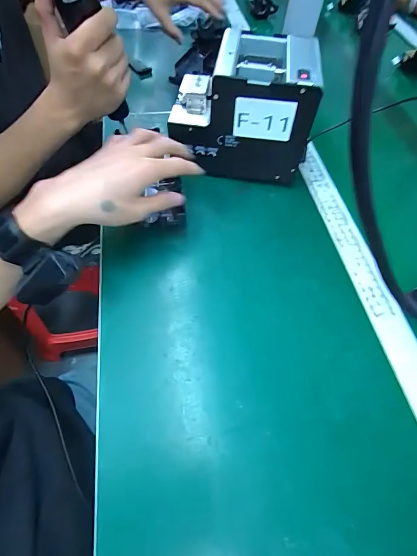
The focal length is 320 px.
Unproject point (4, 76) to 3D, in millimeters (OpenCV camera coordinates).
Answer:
(-292, -290, 447)

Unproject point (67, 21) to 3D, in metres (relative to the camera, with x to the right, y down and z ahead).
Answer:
(-0.152, -0.277, 0.331)

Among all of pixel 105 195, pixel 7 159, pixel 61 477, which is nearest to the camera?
pixel 105 195

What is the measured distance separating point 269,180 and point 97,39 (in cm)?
26.6

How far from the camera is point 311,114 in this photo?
360 mm

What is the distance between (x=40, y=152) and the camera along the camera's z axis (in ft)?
1.38

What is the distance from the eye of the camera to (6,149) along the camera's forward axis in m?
0.41

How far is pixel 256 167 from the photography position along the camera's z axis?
17.14 inches

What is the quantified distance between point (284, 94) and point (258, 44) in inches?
4.71

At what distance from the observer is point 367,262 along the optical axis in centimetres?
40.1

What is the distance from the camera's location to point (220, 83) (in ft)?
1.14

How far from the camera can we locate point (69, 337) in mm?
919

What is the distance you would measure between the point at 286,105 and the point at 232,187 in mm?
136

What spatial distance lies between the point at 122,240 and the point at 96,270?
1.296ft

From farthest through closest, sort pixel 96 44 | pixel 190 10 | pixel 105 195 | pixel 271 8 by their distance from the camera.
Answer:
pixel 271 8 > pixel 190 10 > pixel 96 44 > pixel 105 195

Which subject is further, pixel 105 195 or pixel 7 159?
pixel 7 159

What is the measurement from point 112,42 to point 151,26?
0.40 metres

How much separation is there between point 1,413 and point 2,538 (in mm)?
111

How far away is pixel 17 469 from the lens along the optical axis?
36.1 centimetres

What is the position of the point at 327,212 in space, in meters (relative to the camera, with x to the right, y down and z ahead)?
(0.168, -0.093, 0.441)

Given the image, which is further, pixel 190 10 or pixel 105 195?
pixel 190 10

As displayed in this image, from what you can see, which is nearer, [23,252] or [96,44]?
[23,252]

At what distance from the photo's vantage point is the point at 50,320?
43.24 inches
